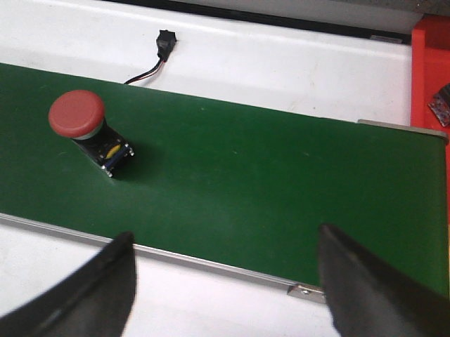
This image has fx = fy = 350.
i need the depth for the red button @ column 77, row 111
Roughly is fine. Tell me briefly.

About 23 cm.

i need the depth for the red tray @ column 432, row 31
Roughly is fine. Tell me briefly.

About 41 cm.

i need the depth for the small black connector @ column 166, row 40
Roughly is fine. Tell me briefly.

About 44 cm.

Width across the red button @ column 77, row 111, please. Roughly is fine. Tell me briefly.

It measures about 3 cm.

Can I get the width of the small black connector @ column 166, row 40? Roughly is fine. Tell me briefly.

Approximately 2 cm.

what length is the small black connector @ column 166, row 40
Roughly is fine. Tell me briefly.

It comes to about 4 cm.

